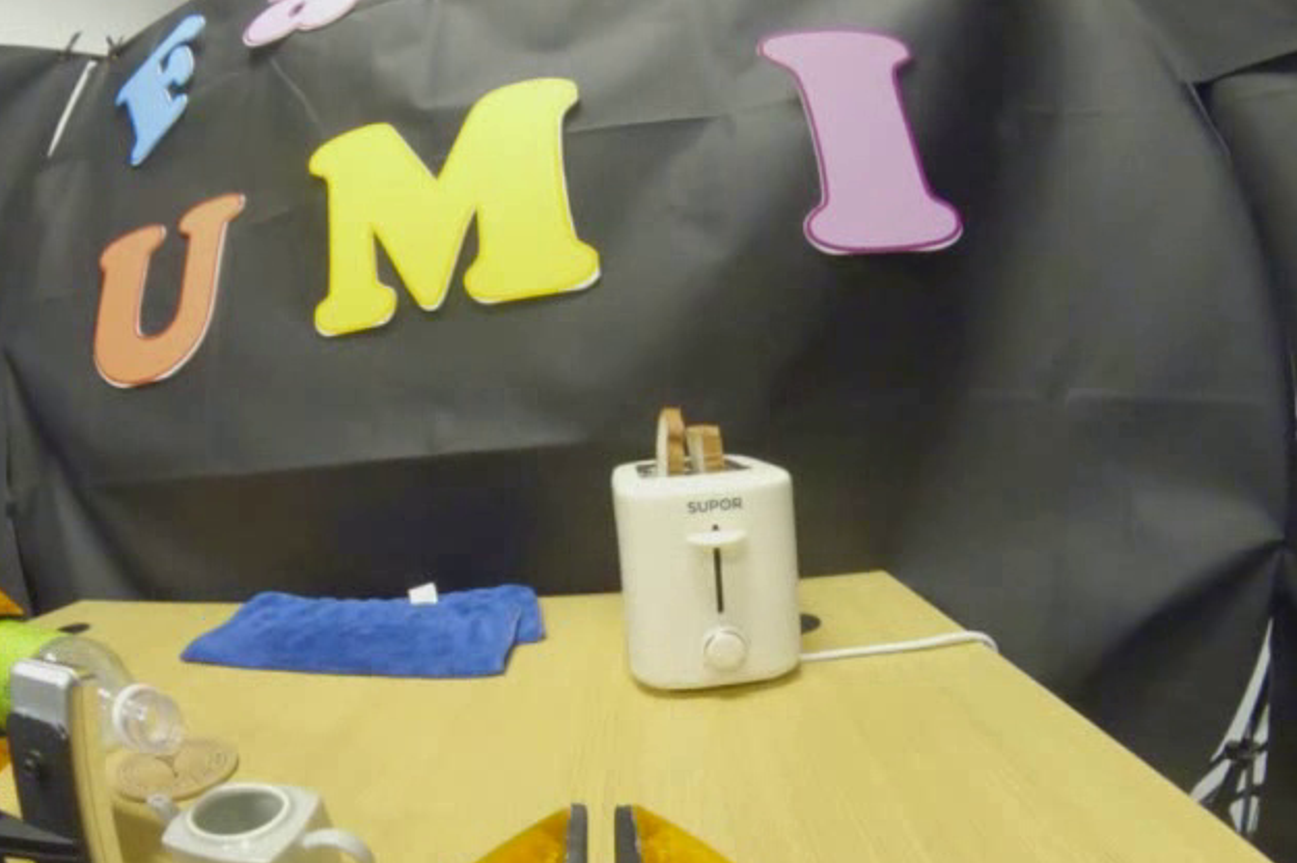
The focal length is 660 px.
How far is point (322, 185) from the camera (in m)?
0.690
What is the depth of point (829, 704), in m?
0.402
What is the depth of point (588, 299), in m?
0.640
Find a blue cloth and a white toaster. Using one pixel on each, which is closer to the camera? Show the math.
Blue cloth: pixel (330, 635), depth ≈ 57.6 cm
White toaster: pixel (700, 521), depth ≈ 42.2 cm
Compare the depths: 42.2 < 57.6
Answer: white toaster
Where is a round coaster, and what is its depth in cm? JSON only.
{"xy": [183, 770], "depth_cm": 33.0}
